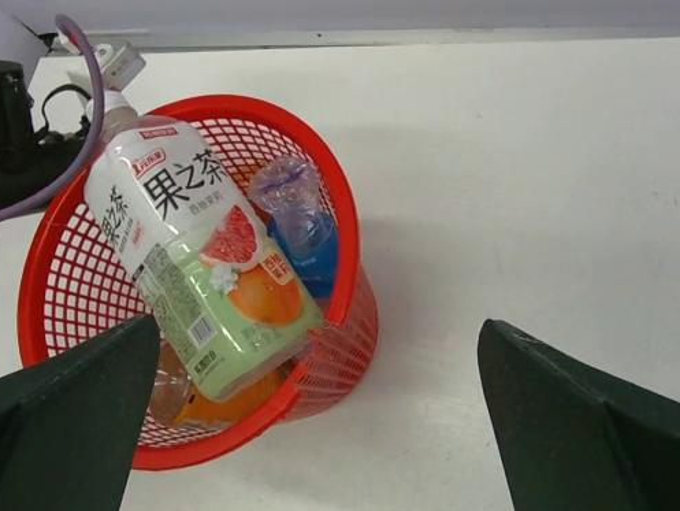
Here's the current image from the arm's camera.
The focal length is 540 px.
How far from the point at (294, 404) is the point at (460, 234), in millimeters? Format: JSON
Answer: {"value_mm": 254}
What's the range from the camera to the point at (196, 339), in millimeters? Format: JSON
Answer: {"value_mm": 319}
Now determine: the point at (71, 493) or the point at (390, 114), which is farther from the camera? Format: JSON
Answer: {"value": "point at (390, 114)"}
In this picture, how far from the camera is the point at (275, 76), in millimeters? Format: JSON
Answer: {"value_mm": 658}
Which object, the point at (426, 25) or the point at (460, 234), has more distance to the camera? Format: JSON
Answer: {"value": "point at (426, 25)"}
